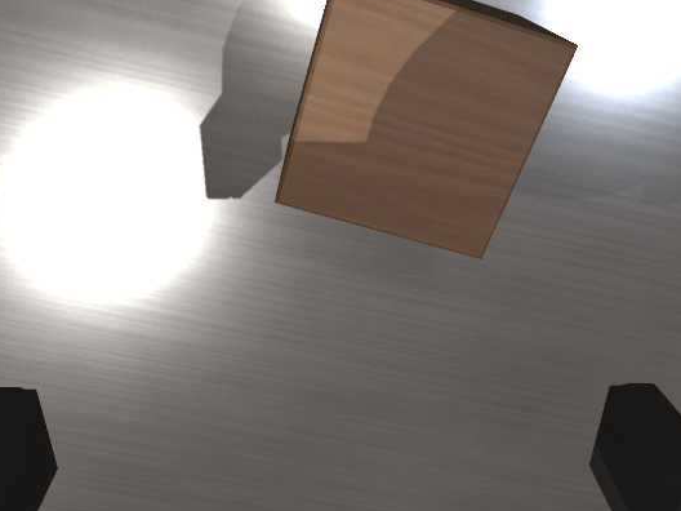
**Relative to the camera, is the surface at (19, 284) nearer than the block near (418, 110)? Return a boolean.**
False

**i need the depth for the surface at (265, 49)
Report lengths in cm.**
14.4 centimeters.

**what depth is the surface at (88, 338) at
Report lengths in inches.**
7.0 inches.

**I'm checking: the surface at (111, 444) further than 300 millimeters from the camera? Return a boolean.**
False

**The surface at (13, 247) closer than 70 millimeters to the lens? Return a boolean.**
False

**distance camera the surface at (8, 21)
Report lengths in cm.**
14.1 centimeters.

